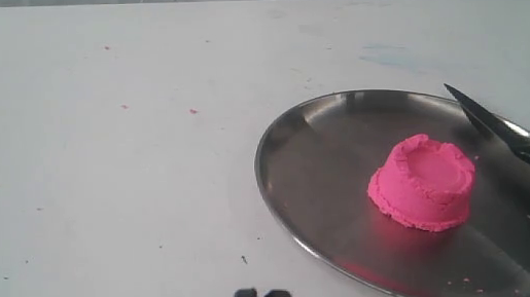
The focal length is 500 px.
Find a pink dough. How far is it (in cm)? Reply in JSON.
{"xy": [424, 182], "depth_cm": 35.1}
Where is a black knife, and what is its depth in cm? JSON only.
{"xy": [521, 152], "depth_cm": 41.7}
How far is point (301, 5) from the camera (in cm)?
73.7
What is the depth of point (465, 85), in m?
0.537
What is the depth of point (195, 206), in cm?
36.4
